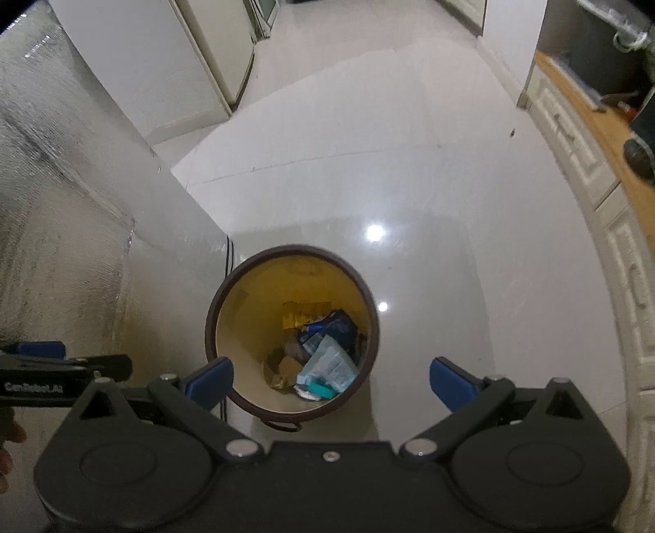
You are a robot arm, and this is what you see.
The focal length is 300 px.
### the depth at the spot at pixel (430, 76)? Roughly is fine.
The range from the camera to the spot at pixel (430, 76) is 37 in.

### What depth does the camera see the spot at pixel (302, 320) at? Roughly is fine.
The range from the camera to the spot at pixel (302, 320) is 23 in.

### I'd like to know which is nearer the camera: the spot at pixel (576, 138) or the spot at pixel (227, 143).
The nearer to the camera, of the spot at pixel (576, 138) and the spot at pixel (227, 143), is the spot at pixel (576, 138).

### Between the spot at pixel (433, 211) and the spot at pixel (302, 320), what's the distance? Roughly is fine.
The 3D distance between the spot at pixel (433, 211) and the spot at pixel (302, 320) comes to 17 in.

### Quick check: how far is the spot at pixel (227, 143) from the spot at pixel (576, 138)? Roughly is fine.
The distance separating the spot at pixel (227, 143) and the spot at pixel (576, 138) is roughly 44 in.

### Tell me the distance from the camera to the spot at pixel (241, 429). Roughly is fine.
The depth of the spot at pixel (241, 429) is 24 in.

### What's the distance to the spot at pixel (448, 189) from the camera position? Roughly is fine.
The range from the camera to the spot at pixel (448, 189) is 29 in.

